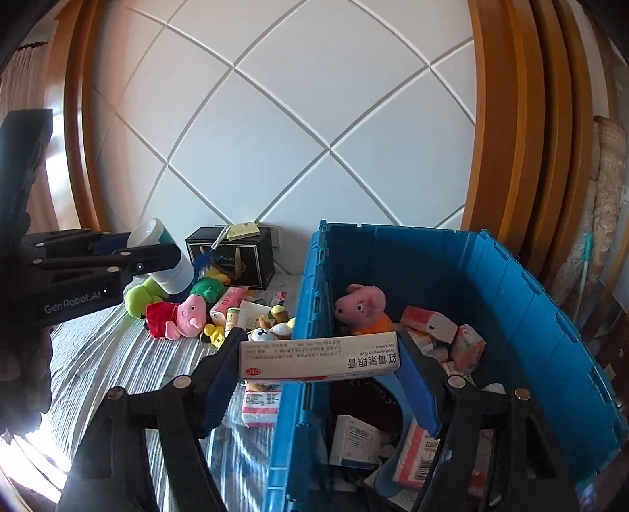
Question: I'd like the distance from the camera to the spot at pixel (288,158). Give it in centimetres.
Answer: Estimated at 72.5 centimetres.

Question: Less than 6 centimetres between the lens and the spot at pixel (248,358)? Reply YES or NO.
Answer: NO

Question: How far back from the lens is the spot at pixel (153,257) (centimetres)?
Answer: Maybe 13.7 centimetres.

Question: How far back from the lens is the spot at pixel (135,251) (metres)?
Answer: I'd say 0.126 metres.

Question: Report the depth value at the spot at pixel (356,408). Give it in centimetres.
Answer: The spot at pixel (356,408) sits about 34.3 centimetres away.

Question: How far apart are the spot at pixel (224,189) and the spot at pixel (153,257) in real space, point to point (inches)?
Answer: Just about 28.7 inches.

